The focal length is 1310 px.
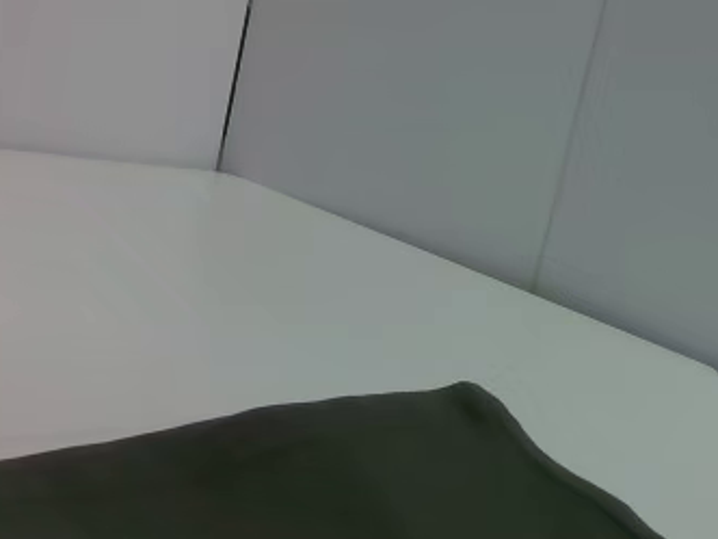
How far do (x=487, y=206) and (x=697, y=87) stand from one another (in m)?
0.214

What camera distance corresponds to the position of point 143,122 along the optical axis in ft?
4.088

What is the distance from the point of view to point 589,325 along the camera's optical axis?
1.006 m

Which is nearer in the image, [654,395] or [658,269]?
[654,395]

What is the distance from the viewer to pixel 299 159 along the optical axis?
125.4cm

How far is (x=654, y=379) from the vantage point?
87.2cm

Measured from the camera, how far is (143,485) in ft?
1.613

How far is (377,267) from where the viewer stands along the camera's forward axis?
1.033m

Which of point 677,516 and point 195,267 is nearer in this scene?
point 677,516

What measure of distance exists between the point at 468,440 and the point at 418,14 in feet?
2.419

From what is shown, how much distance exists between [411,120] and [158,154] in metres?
0.257

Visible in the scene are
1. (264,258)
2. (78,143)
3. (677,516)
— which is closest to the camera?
(677,516)

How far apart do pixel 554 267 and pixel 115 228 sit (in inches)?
13.89

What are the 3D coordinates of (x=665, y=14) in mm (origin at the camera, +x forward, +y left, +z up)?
(1003, -235, 196)

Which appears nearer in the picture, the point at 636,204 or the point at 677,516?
the point at 677,516

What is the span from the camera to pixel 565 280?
106.7cm

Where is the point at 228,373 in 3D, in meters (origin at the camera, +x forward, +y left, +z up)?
(0.671, 0.066, -0.052)

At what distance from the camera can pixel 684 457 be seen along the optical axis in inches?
27.69

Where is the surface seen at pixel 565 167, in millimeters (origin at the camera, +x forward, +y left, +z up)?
(1065, -168, 83)

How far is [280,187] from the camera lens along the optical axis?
4.180 ft

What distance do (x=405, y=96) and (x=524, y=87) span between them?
126 mm

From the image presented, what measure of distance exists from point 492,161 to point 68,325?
1.669 ft

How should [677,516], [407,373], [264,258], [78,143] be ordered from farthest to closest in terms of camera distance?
[78,143]
[264,258]
[407,373]
[677,516]
